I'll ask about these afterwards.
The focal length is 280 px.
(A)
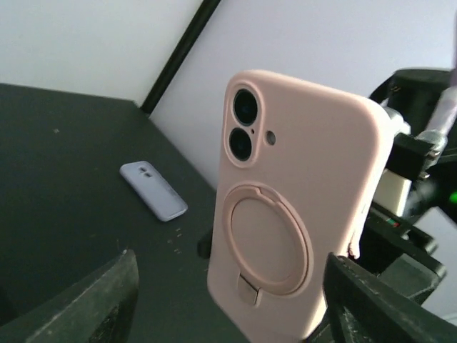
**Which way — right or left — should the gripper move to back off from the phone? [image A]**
left

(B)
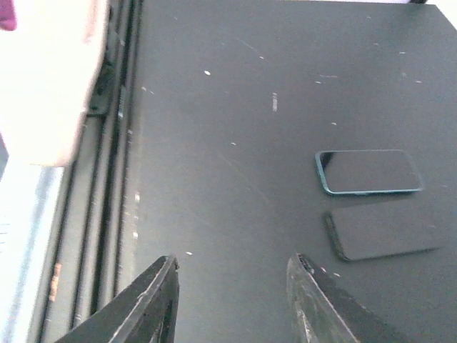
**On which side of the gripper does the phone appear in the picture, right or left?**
right

